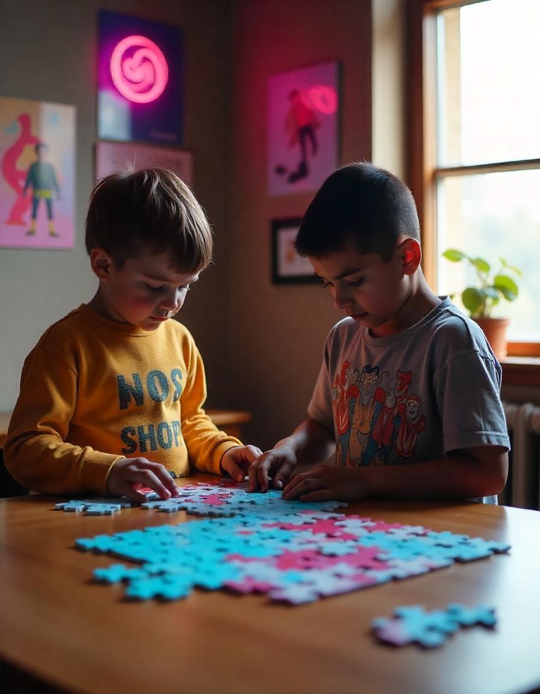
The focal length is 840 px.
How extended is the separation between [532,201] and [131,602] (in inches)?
100

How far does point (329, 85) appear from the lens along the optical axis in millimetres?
3338

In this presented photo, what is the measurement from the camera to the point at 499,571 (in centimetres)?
101

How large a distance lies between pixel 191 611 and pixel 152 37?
3119 millimetres

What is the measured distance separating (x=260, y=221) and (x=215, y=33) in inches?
35.1

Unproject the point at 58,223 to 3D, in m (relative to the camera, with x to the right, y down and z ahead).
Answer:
(-0.82, -0.48, 3.25)

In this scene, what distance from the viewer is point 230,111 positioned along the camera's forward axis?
3.84 metres

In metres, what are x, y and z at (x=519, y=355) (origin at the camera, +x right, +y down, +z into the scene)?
(0.92, 0.03, 3.08)

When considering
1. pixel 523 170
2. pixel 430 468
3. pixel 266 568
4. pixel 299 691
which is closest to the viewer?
pixel 299 691

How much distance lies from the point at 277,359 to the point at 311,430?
176 cm

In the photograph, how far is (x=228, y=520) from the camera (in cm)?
123

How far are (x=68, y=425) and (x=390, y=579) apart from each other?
84 centimetres

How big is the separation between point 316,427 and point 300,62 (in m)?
2.08

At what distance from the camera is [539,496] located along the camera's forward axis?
2779mm

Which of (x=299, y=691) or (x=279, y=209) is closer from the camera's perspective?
(x=299, y=691)

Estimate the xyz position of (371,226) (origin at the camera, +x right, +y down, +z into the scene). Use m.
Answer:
(0.20, -0.23, 1.62)

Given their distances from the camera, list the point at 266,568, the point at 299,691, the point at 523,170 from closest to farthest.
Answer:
the point at 299,691 → the point at 266,568 → the point at 523,170

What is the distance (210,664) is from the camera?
72 centimetres

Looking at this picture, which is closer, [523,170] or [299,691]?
[299,691]

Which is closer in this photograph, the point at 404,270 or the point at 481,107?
the point at 404,270

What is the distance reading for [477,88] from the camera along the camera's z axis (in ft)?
10.5

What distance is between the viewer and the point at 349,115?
3.28 meters

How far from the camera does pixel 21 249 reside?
3.15 metres
